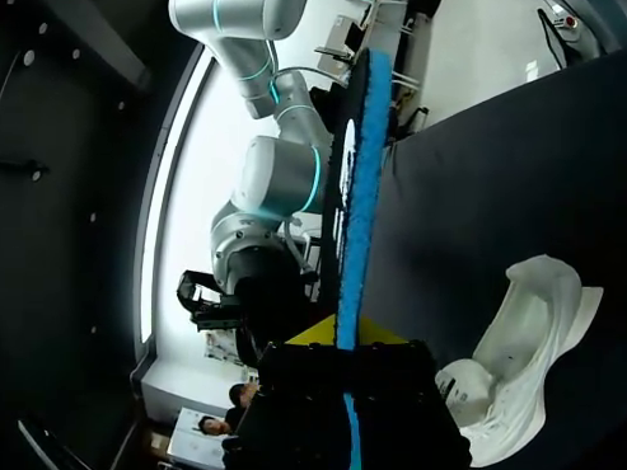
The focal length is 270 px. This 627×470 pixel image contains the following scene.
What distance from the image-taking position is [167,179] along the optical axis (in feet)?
9.226

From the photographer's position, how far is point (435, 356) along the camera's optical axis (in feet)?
1.373

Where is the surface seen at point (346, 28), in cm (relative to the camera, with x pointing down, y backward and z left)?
(-275.7, -280.5, -35.2)

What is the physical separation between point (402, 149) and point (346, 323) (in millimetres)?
802

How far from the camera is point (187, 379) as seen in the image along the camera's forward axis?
308.9cm

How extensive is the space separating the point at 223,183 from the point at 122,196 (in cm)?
128.5

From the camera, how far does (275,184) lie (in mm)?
337

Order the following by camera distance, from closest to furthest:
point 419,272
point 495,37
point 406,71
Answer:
point 419,272 < point 495,37 < point 406,71

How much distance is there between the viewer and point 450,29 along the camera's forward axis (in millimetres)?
1867

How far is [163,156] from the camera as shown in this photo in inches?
97.38

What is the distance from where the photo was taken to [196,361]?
331.1 centimetres

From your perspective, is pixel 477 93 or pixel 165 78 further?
pixel 165 78

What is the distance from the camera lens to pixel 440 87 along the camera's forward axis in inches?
79.26

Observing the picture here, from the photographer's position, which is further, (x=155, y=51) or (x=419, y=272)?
(x=155, y=51)

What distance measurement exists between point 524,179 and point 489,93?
1.598 metres

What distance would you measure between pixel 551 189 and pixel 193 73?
10.494ft

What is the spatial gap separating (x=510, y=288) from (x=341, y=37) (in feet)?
12.182

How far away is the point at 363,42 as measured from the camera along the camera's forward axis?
242.4 cm

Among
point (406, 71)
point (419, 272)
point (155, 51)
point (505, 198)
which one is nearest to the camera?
point (505, 198)

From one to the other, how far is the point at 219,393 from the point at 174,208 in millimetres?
2482

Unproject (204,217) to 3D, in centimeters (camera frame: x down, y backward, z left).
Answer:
(-18.6, -307.3, 133.3)

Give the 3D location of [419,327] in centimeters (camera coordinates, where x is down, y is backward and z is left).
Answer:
(19.4, -49.9, -21.0)
